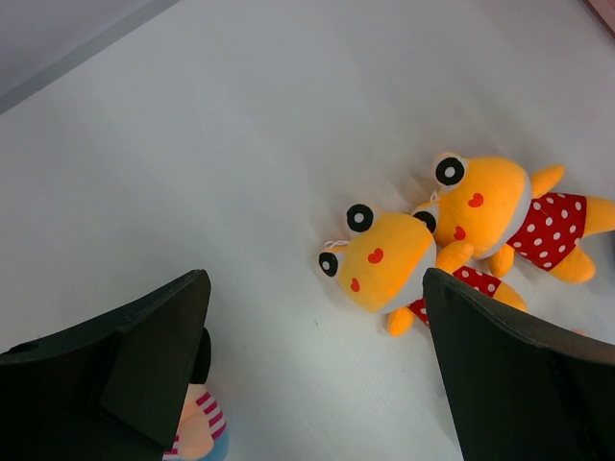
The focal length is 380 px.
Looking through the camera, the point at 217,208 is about 44.4 centimetres away.
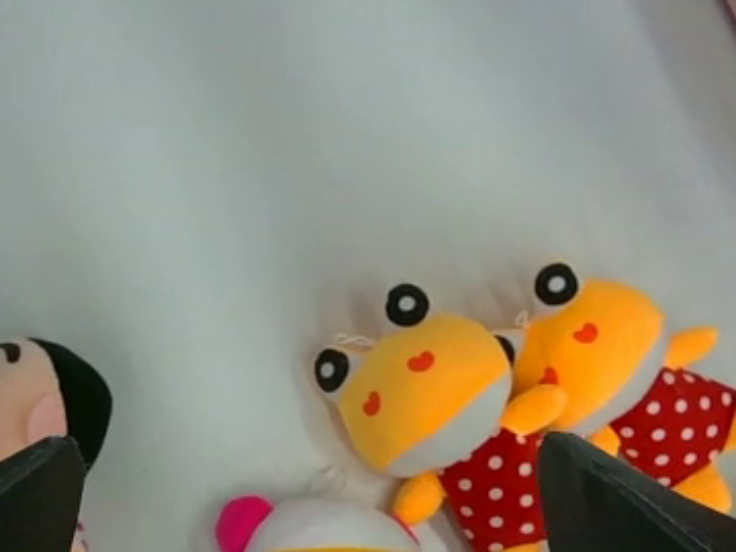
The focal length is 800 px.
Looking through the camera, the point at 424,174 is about 63.0 centimetres away.
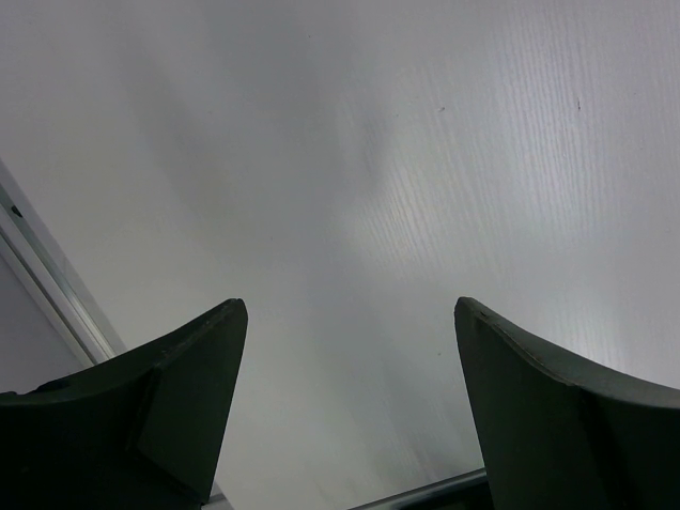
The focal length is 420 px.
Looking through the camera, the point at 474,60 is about 24.6 centimetres away.
